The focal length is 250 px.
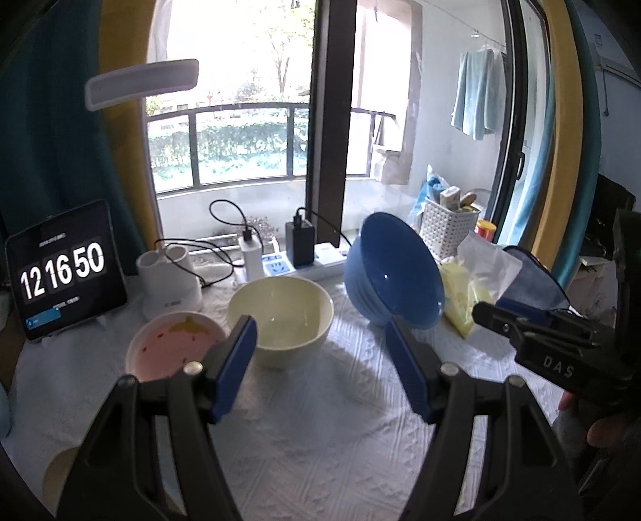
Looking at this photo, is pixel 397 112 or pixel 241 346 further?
pixel 397 112

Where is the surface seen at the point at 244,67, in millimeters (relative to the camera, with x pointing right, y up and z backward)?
(-167, 429, -410)

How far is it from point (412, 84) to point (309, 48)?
1.763 metres

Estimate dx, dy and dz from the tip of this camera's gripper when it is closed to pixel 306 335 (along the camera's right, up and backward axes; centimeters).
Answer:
(-1.5, -6.3, -17.1)

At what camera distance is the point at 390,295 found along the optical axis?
0.354 m

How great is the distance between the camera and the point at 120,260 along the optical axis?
1.057 ft

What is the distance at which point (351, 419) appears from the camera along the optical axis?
0.691 ft

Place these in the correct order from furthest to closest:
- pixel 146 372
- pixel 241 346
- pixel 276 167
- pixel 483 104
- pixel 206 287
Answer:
pixel 483 104 > pixel 276 167 > pixel 206 287 > pixel 146 372 > pixel 241 346

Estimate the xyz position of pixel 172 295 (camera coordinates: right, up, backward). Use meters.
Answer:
(-0.224, -0.055, -0.325)

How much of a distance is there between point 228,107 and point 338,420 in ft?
2.057

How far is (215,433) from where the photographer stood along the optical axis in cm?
18.3

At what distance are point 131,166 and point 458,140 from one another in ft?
7.832

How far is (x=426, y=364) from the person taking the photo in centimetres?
7.9

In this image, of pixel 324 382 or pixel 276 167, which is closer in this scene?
pixel 324 382

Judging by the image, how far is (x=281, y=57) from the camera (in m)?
0.404

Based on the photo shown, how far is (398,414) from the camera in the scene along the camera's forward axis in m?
0.213

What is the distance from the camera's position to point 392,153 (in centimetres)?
198.5

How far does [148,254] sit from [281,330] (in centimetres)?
24.0

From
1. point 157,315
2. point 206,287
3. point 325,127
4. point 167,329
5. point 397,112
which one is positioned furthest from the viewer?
point 397,112

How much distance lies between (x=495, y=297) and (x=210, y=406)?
0.369 meters

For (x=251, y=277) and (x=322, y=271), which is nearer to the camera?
(x=251, y=277)

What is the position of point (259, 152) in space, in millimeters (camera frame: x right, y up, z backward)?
(-151, 269, -568)

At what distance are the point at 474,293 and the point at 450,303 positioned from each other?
0.136 feet

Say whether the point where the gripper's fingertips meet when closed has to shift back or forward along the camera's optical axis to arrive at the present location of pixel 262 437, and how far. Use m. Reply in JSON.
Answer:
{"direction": "forward", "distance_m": 0.058}

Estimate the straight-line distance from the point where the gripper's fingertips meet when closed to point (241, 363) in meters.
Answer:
0.051

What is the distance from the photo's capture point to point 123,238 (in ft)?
1.011

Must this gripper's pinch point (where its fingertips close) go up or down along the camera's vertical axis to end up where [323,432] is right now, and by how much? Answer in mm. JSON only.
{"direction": "down", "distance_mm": 136}
